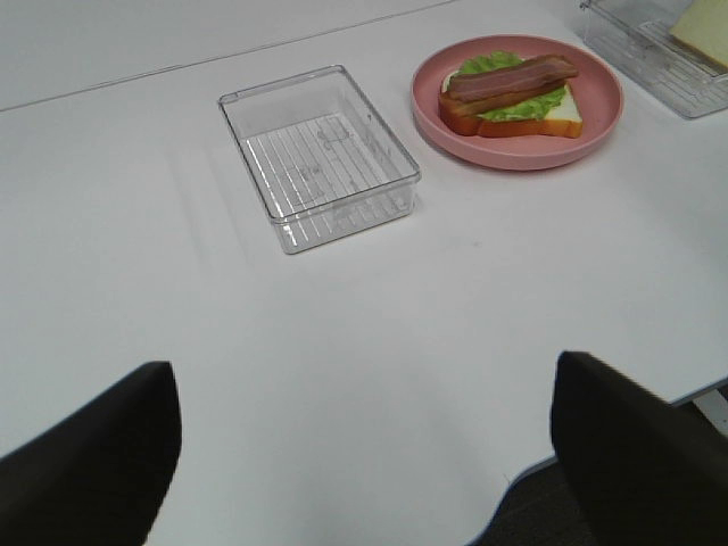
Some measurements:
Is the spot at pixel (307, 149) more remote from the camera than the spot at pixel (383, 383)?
Yes
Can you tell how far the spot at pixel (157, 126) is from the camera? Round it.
Around 60 cm
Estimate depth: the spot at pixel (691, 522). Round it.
Around 8 cm
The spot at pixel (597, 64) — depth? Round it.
Around 59 cm
